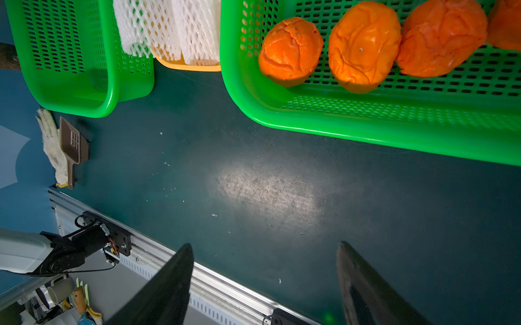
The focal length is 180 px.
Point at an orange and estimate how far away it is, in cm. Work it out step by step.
Location: (294, 42)
Opposite edges: (263, 40), (317, 62)
Apparent span = √((317 − 263)² + (62 − 40)²) = 58 px
Real span ≈ 6.1 cm
Distance = focal length × real span ÷ apparent span = 180 × 6.1 ÷ 58 = 18.9 cm
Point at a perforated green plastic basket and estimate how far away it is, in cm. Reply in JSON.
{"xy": [454, 114], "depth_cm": 17.5}
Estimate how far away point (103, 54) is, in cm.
39.1
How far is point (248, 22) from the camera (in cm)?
19.1
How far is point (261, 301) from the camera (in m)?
0.362
